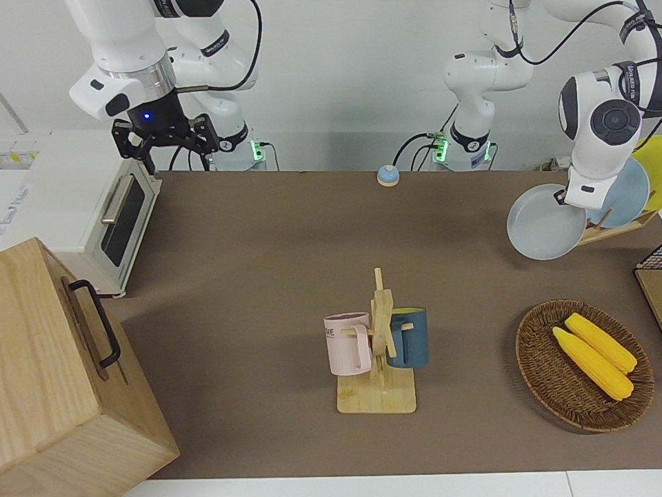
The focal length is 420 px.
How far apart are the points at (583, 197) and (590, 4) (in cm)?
33.9
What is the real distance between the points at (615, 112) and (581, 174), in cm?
14.5
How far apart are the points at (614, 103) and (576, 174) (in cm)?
15.9
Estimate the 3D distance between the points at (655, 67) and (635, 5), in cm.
12.8
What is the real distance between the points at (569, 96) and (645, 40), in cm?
14.9
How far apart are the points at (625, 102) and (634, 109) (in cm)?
1.7
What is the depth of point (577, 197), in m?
0.787
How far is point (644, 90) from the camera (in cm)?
68.5
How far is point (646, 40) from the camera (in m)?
0.707
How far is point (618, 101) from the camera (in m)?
0.654
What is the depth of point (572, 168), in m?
0.789
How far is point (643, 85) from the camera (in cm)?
68.4
